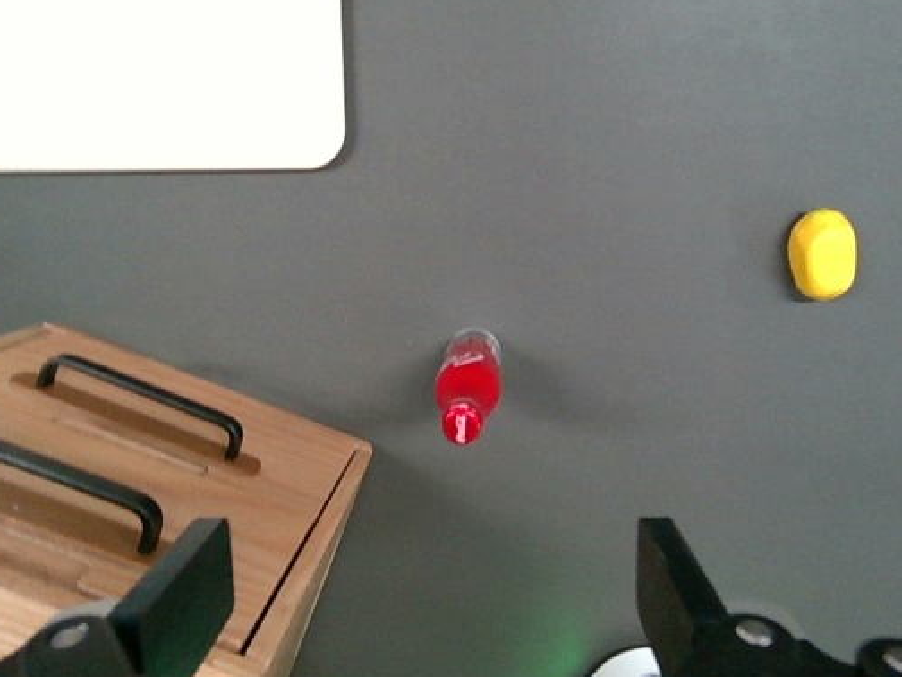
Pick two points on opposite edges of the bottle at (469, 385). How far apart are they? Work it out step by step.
True span ~ 5.1 cm
Endpoints: (435, 385), (500, 385)
Span in pixels = 500 - 435 = 65 px
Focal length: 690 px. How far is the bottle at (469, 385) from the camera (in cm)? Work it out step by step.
Distance from the camera = focal length * true span / span in pixels = 690 * 5.1 / 65 = 54.1 cm
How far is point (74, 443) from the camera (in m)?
0.491
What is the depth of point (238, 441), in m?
0.544
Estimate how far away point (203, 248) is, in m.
0.648
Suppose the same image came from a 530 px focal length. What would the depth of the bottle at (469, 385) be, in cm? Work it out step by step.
Distance from the camera = focal length * true span / span in pixels = 530 * 5.1 / 65 = 41.6 cm
